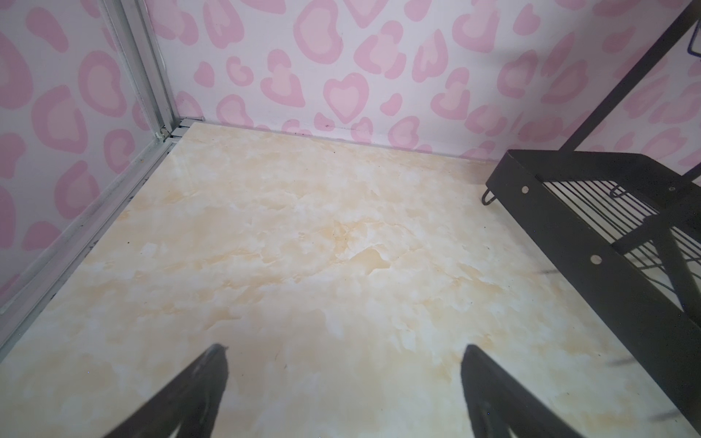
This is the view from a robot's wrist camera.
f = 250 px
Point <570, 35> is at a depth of 35 cm.
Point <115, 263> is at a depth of 22 cm.
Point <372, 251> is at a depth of 27 cm.
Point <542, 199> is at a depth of 27 cm.
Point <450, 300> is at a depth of 24 cm.
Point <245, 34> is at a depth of 34 cm.
